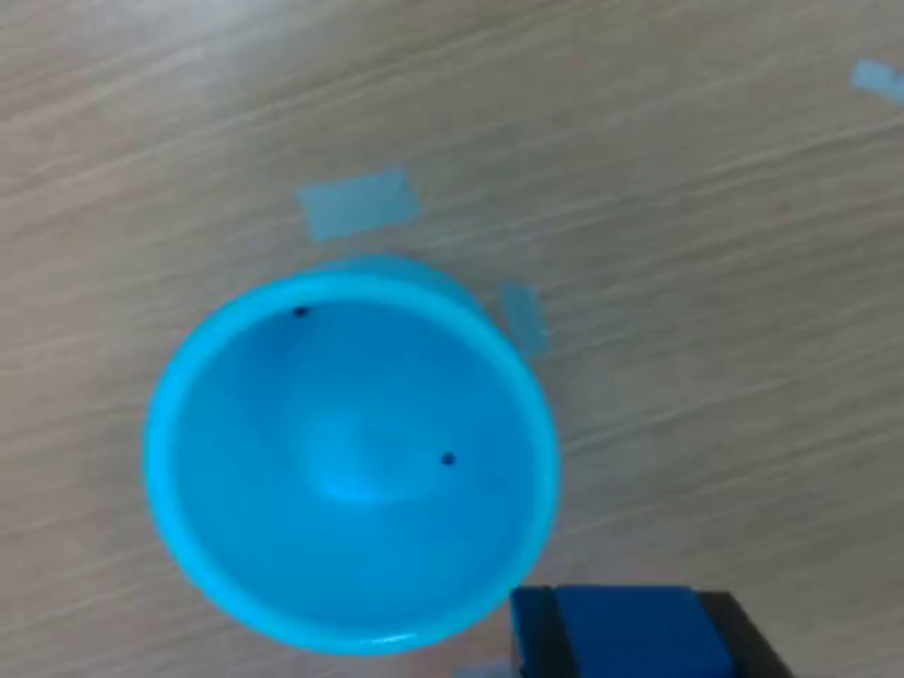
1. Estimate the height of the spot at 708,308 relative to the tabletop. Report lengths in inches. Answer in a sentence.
It's 0.0 inches up.
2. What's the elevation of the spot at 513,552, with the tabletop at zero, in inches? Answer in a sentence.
It's 2.9 inches up.
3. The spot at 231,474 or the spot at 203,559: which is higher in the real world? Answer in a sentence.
It's the spot at 203,559.
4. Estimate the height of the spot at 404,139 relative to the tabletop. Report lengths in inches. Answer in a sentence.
Its height is 0.0 inches.
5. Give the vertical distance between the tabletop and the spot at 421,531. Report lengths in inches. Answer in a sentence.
It's 1.1 inches up.
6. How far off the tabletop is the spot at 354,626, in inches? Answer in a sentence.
Its height is 2.8 inches.
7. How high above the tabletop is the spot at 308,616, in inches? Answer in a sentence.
Its height is 2.7 inches.
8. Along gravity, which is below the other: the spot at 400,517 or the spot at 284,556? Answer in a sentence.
The spot at 400,517 is lower.
